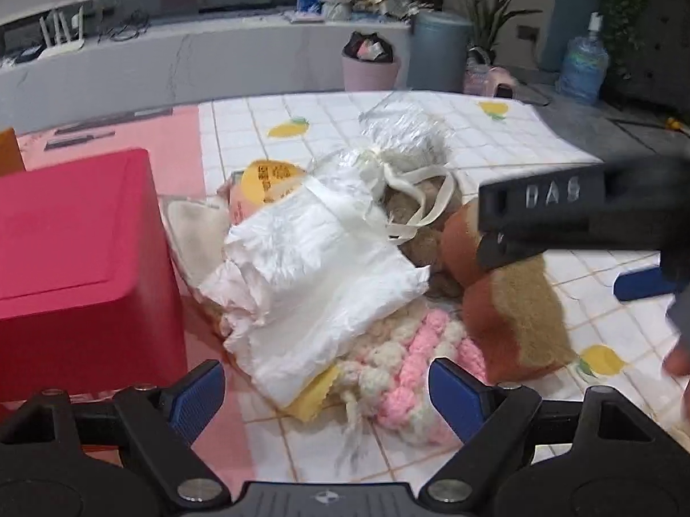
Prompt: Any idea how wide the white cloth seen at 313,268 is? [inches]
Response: Somewhere near 3.4 in.

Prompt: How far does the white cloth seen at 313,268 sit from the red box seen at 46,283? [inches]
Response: They're about 5.3 in apart.

